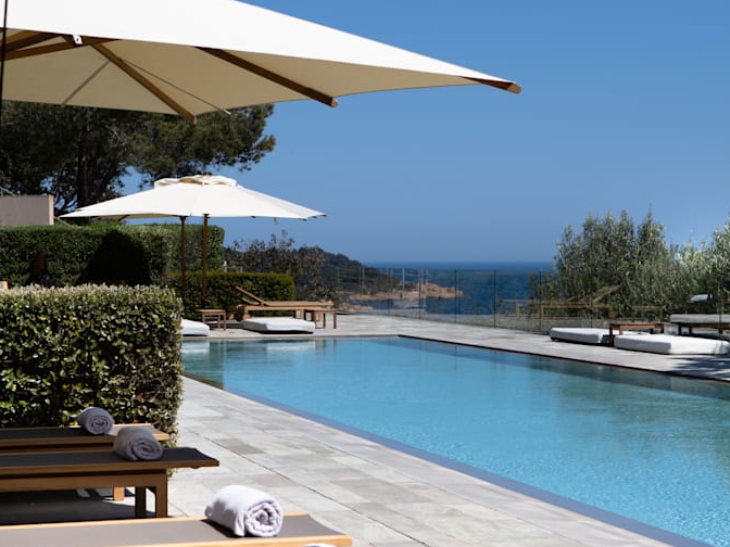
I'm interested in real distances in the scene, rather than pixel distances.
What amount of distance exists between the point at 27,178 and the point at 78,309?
30724 mm

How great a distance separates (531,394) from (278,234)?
15.0m

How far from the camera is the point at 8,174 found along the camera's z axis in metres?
36.2

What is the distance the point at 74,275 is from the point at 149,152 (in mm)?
13740

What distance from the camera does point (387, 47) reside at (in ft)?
15.7

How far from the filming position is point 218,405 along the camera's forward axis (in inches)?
466

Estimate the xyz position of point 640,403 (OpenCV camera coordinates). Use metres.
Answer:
(3.27, 1.55, 13.56)

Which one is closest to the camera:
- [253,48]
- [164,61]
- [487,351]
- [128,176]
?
[253,48]

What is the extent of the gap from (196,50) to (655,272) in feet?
70.1

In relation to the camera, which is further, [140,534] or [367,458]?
[367,458]

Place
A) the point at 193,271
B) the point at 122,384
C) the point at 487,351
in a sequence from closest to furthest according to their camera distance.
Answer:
the point at 122,384 < the point at 487,351 < the point at 193,271

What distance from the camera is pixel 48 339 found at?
745cm

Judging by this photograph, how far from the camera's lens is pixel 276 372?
1638 cm

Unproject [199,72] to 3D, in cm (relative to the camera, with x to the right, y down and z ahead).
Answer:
(-85, -103, 575)

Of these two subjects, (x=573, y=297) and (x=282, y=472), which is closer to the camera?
(x=282, y=472)

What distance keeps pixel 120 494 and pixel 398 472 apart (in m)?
2.06

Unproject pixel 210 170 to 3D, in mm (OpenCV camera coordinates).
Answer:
(-5262, -3490, 38036)

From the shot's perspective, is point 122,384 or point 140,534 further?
point 122,384

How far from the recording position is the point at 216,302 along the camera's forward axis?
24586 mm

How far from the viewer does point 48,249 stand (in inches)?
898

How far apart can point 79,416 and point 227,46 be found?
12.1 feet

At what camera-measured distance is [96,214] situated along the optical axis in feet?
68.9

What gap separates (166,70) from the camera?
5.77 m
